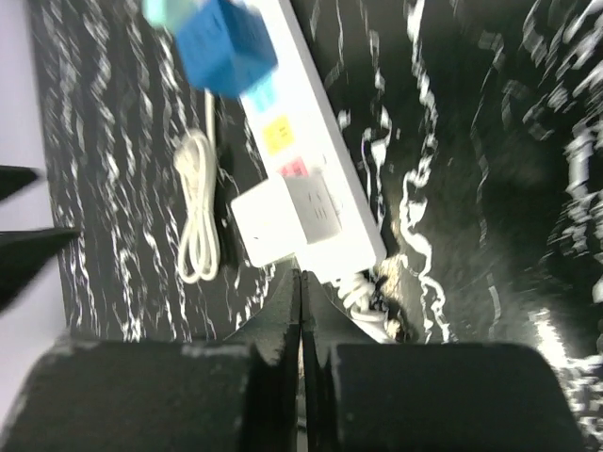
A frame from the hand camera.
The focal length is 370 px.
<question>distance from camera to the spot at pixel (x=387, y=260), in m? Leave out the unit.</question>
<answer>0.334</answer>
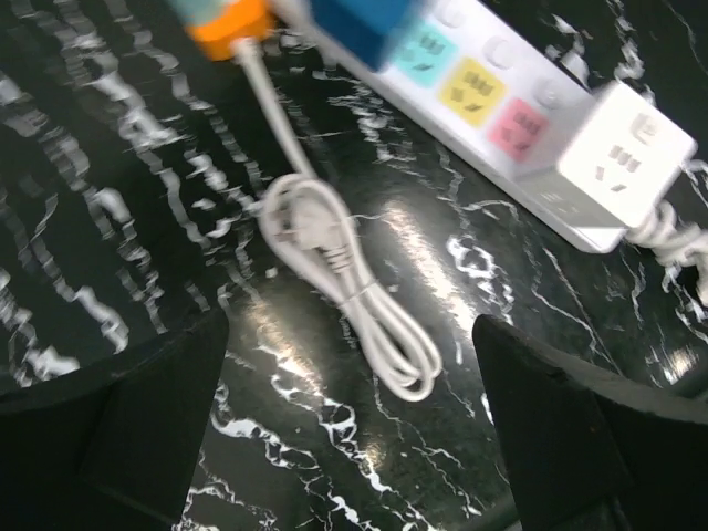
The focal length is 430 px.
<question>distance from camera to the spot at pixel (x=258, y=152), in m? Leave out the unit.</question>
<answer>0.306</answer>
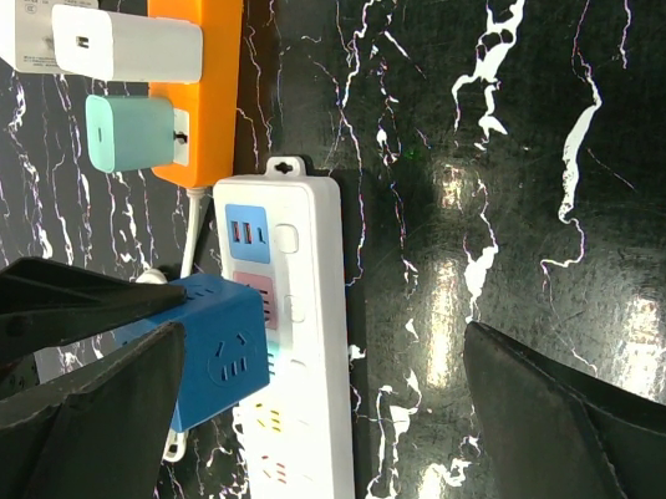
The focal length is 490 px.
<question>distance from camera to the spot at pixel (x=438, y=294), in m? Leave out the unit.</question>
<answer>0.258</answer>
